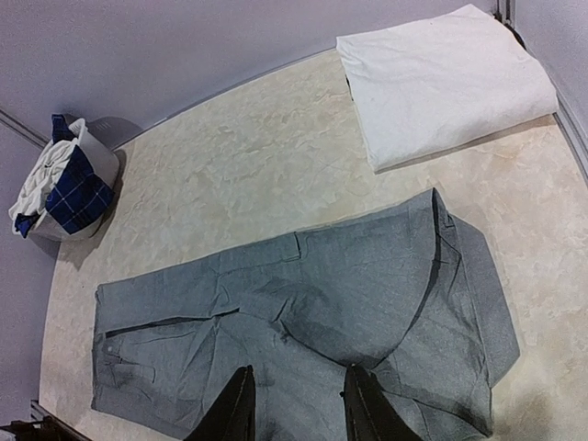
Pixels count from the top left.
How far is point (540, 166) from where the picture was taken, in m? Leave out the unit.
0.286
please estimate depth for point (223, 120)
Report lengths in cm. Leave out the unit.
56.2
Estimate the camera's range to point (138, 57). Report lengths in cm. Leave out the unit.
53.1
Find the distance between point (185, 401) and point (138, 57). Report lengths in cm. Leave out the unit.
62.8
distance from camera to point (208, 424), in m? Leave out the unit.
0.061
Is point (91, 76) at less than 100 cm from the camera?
Yep
